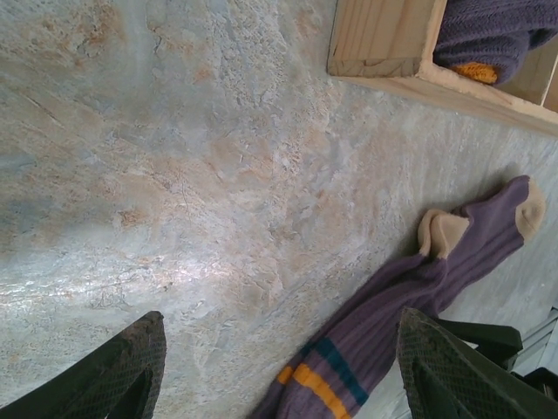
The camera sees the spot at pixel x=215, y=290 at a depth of one hundred fifty-nine millimetres.
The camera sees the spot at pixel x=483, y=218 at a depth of two hundred seventy-seven millimetres.
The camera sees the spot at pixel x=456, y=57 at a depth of one hundred thirty-five millimetres.
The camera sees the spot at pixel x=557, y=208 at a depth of four hundred twenty-six millimetres.
